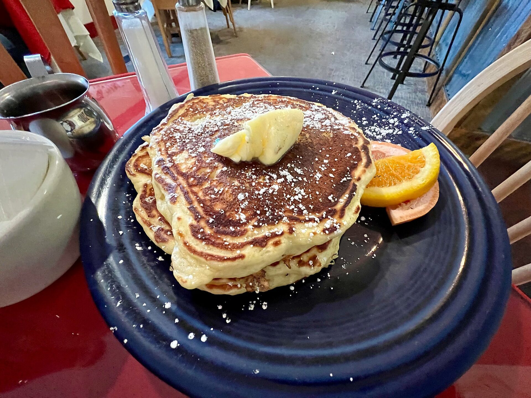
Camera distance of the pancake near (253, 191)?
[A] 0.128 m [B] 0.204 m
B
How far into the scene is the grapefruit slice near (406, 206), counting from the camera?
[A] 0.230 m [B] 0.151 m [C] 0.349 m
A
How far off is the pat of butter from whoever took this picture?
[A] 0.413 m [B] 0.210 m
B
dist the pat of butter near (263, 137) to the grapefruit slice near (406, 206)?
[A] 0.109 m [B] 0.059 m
A
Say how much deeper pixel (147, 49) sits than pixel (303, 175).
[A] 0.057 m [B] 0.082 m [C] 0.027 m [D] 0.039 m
B
